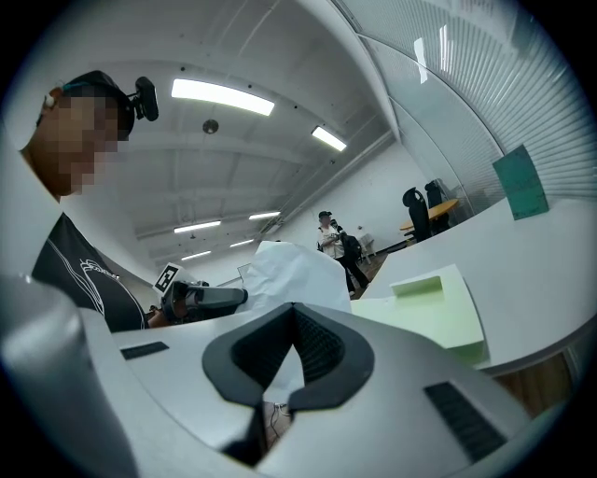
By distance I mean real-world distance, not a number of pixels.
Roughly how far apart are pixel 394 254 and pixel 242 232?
662.9 cm

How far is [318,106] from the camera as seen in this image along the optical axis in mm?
2513

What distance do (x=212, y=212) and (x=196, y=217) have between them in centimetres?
59.5

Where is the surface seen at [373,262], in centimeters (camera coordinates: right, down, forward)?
(226.7, 76.8, 385.5)

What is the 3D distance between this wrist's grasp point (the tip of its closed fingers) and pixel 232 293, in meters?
0.143

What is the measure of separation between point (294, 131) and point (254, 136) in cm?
103.5

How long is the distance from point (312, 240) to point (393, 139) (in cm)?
462.9

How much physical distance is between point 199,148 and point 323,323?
12.269ft

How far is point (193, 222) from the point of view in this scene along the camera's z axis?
448.9 cm

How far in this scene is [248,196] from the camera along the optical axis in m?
4.801

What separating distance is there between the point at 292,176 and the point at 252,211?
2.245 meters

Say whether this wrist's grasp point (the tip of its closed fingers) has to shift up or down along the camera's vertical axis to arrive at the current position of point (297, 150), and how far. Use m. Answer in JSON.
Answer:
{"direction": "up", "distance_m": 2.592}

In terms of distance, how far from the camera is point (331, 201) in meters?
5.122

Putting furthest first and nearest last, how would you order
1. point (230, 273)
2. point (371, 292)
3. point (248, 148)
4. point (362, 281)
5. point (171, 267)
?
point (230, 273)
point (248, 148)
point (362, 281)
point (371, 292)
point (171, 267)

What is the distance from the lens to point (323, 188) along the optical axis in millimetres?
4811

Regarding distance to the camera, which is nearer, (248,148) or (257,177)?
(248,148)

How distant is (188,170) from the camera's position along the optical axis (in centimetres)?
275.9

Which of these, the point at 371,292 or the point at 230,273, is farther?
the point at 230,273

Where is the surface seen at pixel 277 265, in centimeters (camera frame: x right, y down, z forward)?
(-3.7, 5.4, 26.1)

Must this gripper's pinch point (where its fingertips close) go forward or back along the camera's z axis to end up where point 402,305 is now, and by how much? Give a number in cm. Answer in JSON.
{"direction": "forward", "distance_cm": 27.6}

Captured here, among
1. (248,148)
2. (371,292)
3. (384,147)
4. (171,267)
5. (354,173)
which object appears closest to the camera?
(171,267)

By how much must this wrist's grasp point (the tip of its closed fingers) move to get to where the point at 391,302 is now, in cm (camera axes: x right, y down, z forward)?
(35.7, 19.3, 33.4)

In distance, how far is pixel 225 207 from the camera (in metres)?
4.737

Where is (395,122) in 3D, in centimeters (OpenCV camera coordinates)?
(199.0, -230.0, 202.8)

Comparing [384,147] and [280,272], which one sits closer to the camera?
[280,272]

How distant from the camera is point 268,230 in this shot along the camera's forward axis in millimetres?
6624

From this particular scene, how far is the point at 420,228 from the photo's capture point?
4.171ft
